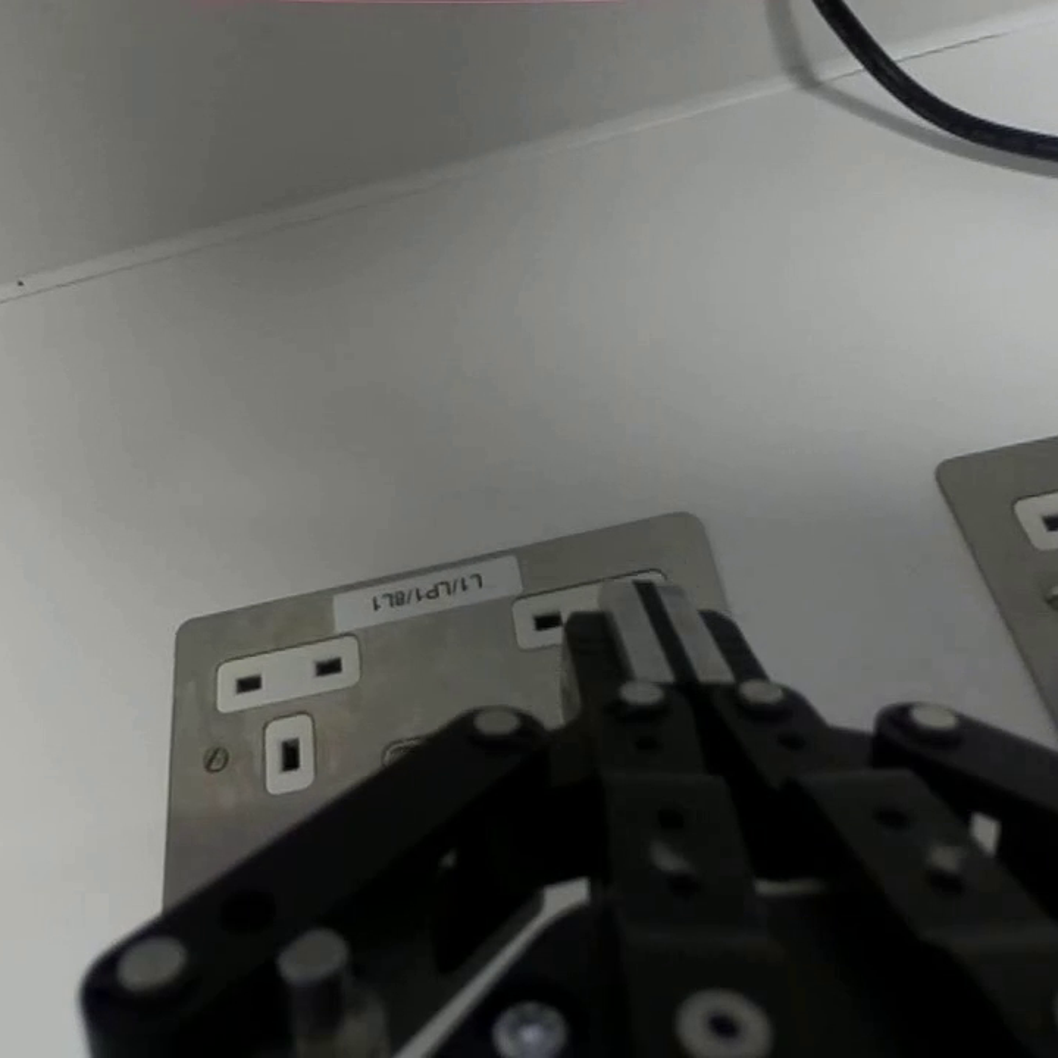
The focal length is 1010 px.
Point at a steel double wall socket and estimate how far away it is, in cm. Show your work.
Location: (440, 656)
Edges: (169, 766), (700, 522)
Span in the image = √((700 − 169)² + (766 − 522)²) = 584 px
Real span ≈ 15.0 cm
Depth = focal length × real span / span in the image = 1010 × 15.0 / 584 = 25.9 cm
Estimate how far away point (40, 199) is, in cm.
35.0
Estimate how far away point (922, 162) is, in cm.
31.1
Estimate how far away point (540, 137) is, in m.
0.35
